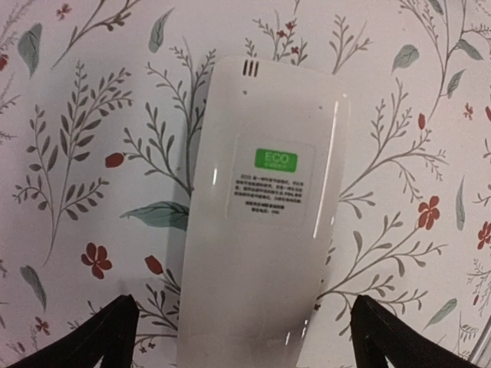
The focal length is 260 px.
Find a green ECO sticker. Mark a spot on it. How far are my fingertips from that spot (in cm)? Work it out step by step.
Where the fingertips would meet: pixel (244, 315), depth ≈ 9.3 cm
Green ECO sticker: pixel (268, 159), depth ≈ 9.0 cm
Forward = object depth - fingertip depth = 9.0 - 9.3 = -0.3 cm
Right of the fingertips ≈ 0.9 cm
Down from the fingertips ≈ -6.0 cm
Distance = sqrt(forward^2 + right^2 + down^2) = sqrt((-0.3)^2 + 0.9^2 + (-6.0)^2) = 6.1 cm
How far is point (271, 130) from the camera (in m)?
0.090
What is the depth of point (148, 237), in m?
0.107
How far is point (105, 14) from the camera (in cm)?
10.1
